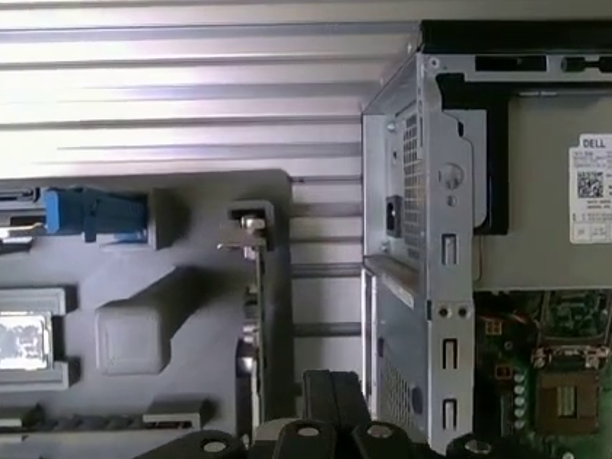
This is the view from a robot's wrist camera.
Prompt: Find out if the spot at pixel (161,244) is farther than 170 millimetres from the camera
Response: Yes

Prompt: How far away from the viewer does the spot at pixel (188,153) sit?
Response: The depth of the spot at pixel (188,153) is 375 millimetres.

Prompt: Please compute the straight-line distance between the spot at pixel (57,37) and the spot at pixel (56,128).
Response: A string stretched from the spot at pixel (57,37) to the spot at pixel (56,128) would measure 60 millimetres.

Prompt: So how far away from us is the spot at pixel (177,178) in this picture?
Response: Judging by eye, the spot at pixel (177,178) is 369 millimetres from the camera.

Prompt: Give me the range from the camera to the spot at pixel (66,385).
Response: The distance between the lens and the spot at pixel (66,385) is 362 millimetres.

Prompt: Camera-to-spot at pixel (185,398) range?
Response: Judging by eye, the spot at pixel (185,398) is 374 millimetres from the camera.

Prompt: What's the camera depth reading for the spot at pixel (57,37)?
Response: Judging by eye, the spot at pixel (57,37) is 368 millimetres from the camera.

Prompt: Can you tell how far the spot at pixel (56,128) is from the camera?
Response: The spot at pixel (56,128) appears at a camera distance of 371 millimetres.

